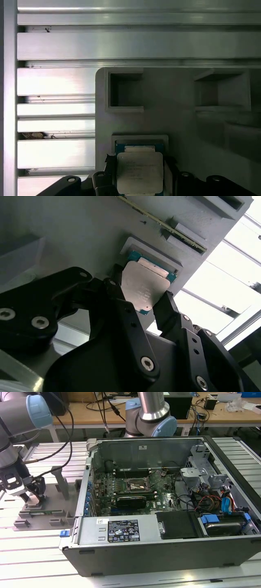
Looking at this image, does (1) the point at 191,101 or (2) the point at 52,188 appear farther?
(1) the point at 191,101

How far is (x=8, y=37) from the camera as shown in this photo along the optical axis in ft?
0.587

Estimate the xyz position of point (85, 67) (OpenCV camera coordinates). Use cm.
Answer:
(-4.9, -3.7, 18.0)

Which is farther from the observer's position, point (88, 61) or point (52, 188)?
point (88, 61)

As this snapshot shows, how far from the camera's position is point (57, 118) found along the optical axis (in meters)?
0.179

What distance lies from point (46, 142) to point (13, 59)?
9.9 centimetres

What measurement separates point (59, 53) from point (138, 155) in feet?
0.457

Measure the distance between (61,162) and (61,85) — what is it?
0.085 meters

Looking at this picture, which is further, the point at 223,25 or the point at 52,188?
the point at 223,25

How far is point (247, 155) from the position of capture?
150mm

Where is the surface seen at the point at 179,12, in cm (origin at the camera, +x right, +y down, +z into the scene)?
(5.8, -10.3, 18.7)

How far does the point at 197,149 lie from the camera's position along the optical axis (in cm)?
17.5

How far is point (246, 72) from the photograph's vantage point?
0.459ft

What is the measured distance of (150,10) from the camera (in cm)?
18.6

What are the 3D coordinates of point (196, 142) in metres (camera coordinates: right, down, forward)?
(0.072, 0.046, 0.175)

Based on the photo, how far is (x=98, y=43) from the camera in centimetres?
18.2

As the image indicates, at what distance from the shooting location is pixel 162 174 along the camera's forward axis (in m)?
0.147

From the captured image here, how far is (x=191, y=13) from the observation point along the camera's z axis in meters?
0.187

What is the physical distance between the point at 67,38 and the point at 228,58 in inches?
7.34

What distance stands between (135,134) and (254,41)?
0.176 meters

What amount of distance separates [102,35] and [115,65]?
3.8cm
